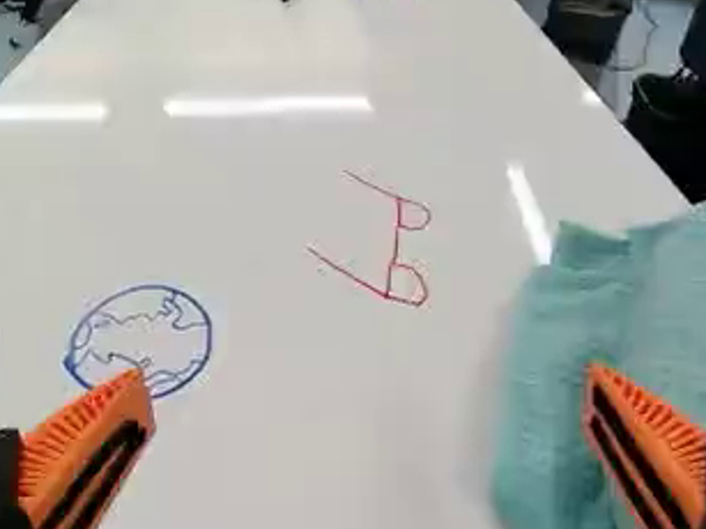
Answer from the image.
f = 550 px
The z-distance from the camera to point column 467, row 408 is 11 inches.
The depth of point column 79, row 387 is 11 inches.
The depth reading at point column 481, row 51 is 24 inches.
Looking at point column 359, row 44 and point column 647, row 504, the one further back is point column 359, row 44.
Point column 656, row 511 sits 5 inches from the camera.
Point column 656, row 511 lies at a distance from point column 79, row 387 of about 11 inches.
